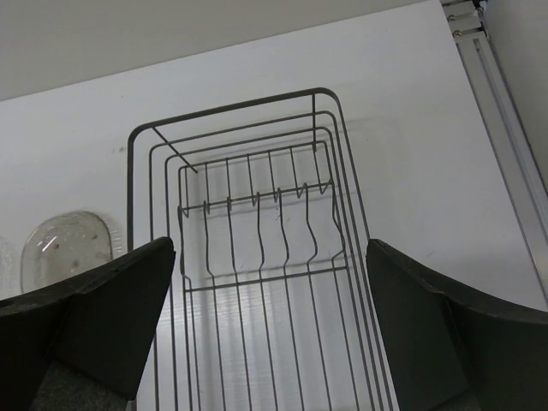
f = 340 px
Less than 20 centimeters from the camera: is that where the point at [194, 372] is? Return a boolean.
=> false
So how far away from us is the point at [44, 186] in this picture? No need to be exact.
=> around 53 centimeters
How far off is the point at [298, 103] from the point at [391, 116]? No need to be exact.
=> around 13 centimeters
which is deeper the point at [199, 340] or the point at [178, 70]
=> the point at [178, 70]
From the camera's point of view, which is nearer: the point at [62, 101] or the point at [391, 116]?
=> the point at [391, 116]
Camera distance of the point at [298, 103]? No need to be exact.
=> around 49 centimeters
